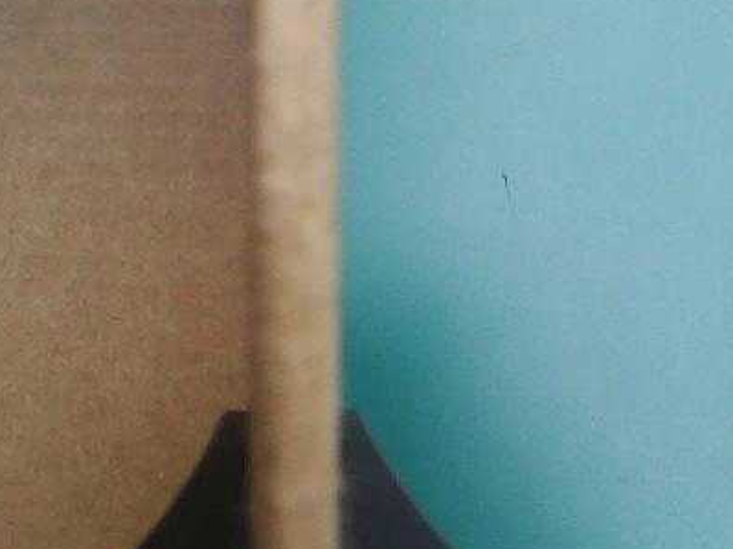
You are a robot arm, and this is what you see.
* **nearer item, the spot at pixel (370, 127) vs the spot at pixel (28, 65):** The spot at pixel (28, 65).
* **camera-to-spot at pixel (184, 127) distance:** 14.7 cm.
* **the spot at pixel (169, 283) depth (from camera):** 15.1 cm.
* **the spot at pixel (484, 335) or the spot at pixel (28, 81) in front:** The spot at pixel (28, 81).
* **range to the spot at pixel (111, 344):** 15.1 cm.
